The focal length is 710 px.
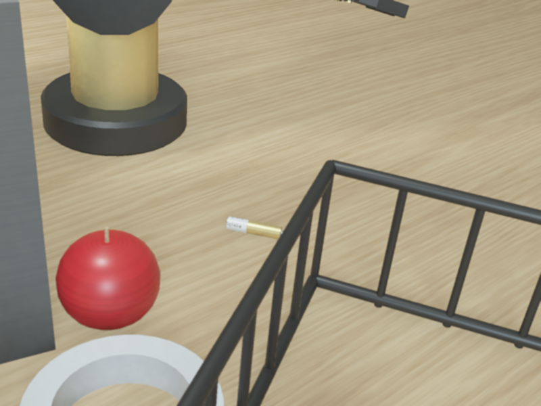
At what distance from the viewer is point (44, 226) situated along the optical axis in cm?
55.2

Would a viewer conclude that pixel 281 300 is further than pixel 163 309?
No

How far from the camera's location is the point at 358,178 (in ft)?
1.497

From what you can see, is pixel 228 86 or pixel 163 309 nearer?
pixel 163 309

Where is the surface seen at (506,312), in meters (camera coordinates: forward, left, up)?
(0.512, -0.172, -0.079)

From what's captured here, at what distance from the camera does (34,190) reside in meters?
0.378

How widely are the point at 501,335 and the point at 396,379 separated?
0.086 m

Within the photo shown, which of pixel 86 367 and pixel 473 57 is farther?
pixel 473 57

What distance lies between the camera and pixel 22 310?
0.416m

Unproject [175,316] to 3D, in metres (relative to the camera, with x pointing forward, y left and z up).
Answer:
(0.478, 0.064, -0.077)

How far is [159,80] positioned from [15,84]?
1.260 ft

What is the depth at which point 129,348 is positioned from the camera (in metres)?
0.416

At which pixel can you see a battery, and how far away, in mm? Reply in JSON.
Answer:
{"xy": [253, 227], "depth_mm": 560}

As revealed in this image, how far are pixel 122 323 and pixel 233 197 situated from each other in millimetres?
198

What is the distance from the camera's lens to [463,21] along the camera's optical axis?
1.102m

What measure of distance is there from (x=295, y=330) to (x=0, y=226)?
19.7 centimetres

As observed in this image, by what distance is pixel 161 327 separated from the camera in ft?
1.534

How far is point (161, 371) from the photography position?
41.5cm
